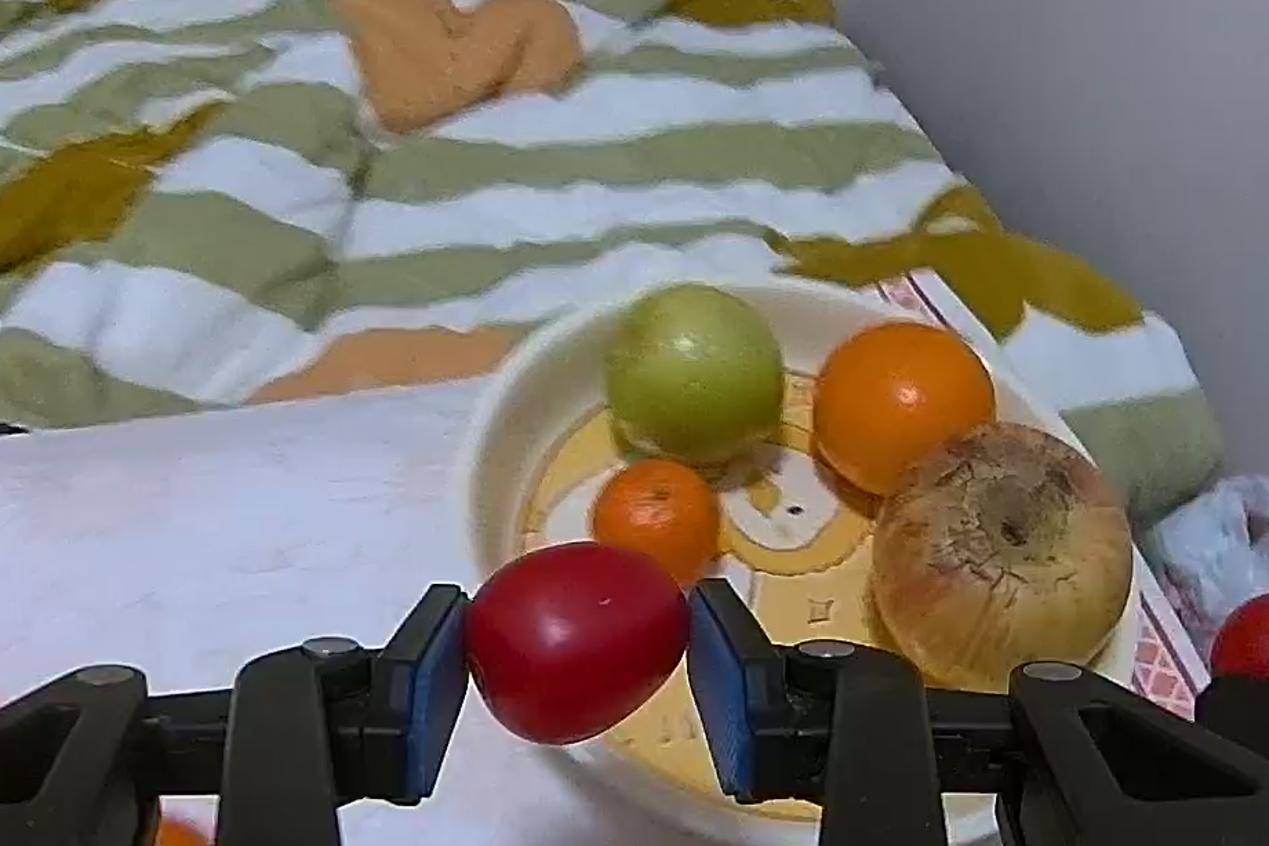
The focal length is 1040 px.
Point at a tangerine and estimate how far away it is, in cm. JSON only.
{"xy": [900, 388], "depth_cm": 29.6}
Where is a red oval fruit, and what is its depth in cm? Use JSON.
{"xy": [578, 631], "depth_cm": 13.6}
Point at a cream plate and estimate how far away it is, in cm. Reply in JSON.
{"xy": [540, 450], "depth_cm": 31.1}
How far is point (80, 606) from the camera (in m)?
0.26
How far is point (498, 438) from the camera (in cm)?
29.0
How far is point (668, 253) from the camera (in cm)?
63.1
